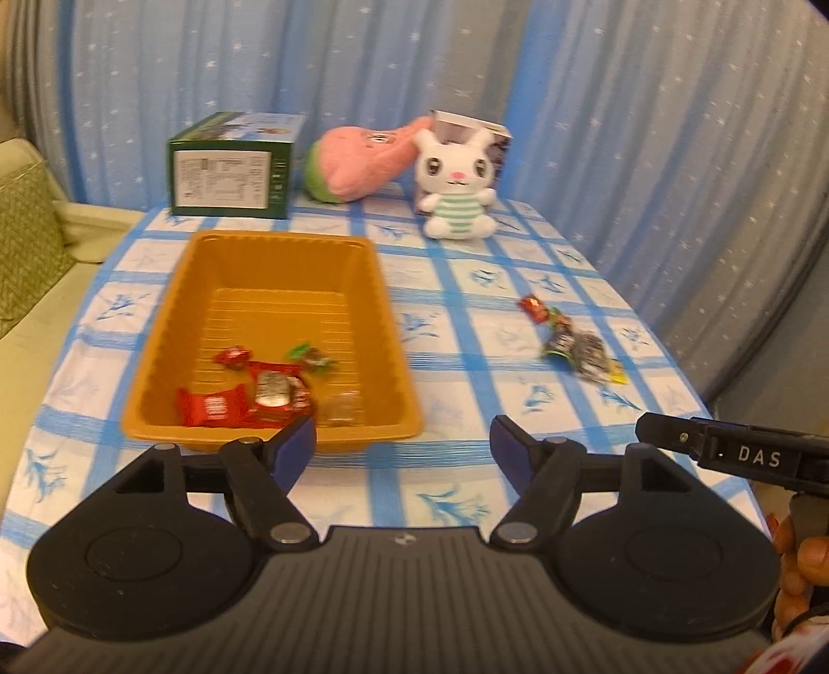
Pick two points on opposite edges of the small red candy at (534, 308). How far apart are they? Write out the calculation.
Real size ≈ 4.5 cm
Endpoints: (523, 297), (546, 320)
Size in pixels = sqrt((546 - 523)^2 + (320 - 297)^2) = 33 px
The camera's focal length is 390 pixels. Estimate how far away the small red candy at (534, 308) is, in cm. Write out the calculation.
Distance from the camera = focal length * real size / size in pixels = 390 * 4.5 / 33 = 53.2 cm
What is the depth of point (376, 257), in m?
0.423
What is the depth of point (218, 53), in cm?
67.0
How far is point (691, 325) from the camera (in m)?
1.077
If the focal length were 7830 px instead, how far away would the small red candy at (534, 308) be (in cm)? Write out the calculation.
Distance from the camera = focal length * real size / size in pixels = 7830 * 4.5 / 33 = 1067.7 cm
